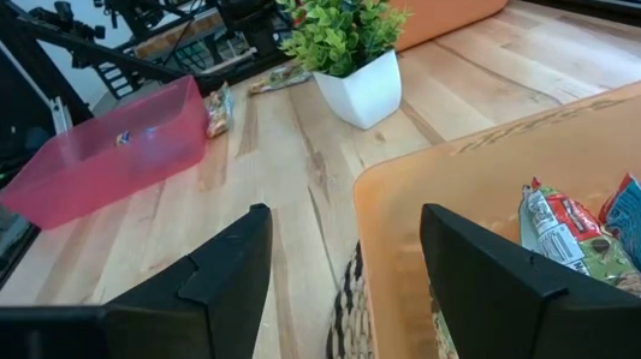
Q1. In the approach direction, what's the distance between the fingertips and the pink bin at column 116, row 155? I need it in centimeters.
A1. 34.5 centimeters

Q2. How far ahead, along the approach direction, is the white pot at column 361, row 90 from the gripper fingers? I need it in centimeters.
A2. 28.4 centimeters

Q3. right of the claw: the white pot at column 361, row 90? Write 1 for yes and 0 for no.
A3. 1

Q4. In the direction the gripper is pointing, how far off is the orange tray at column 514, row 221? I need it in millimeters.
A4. 120 millimeters

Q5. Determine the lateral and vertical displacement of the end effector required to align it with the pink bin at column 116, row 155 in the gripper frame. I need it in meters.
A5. left by 0.255 meters, then down by 0.108 meters

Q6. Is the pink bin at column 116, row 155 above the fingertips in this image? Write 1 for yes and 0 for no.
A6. 1

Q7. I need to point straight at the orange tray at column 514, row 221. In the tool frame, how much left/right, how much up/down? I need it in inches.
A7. right by 4.5 inches, then down by 2.7 inches

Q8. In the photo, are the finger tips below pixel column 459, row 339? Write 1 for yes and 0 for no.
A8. 0

